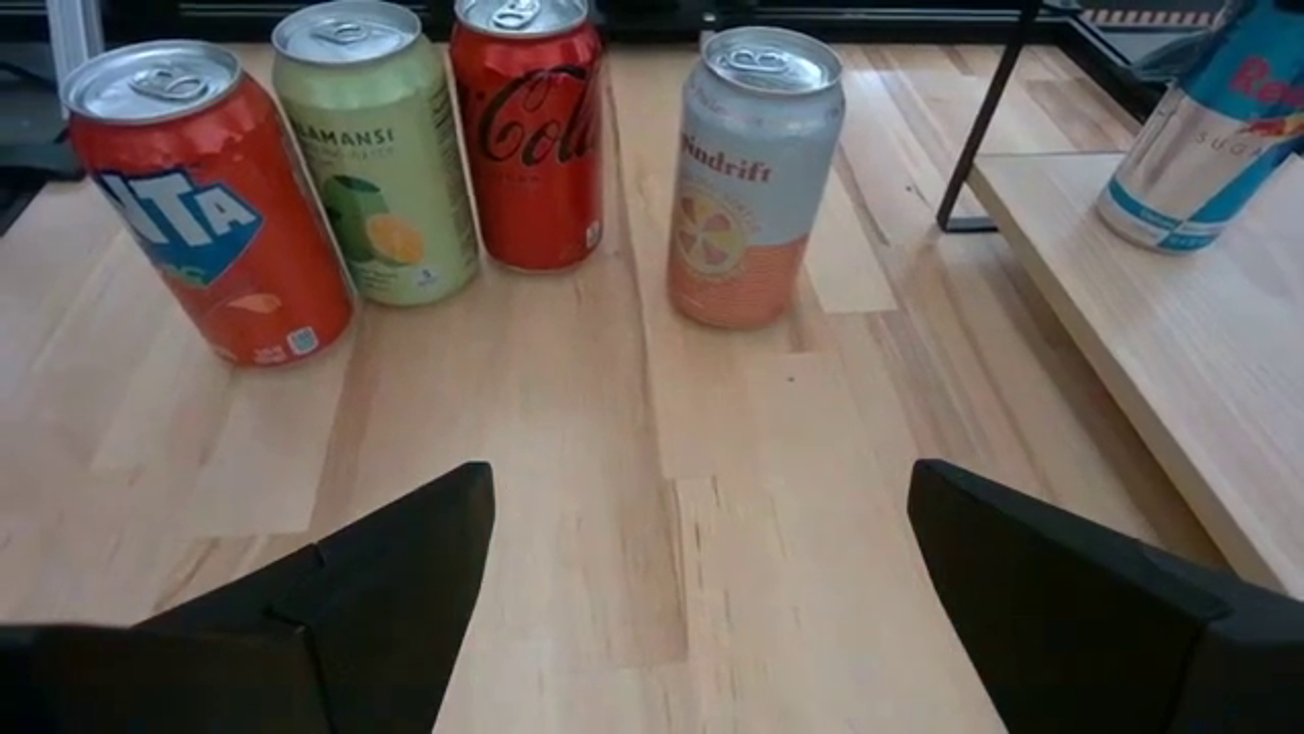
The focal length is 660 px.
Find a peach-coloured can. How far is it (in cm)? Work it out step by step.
Location: (752, 180)
Edge pixels: (677, 170), (825, 185)
Size in pixels = sqrt((825 - 677)^2 + (185 - 170)^2) = 149 px
Real size ≈ 6.2 cm
Depth = focal length * real size / size in pixels = 660 * 6.2 / 149 = 27.5 cm
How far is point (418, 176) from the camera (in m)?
0.276
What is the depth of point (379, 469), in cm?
27.0
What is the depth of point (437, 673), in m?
0.086
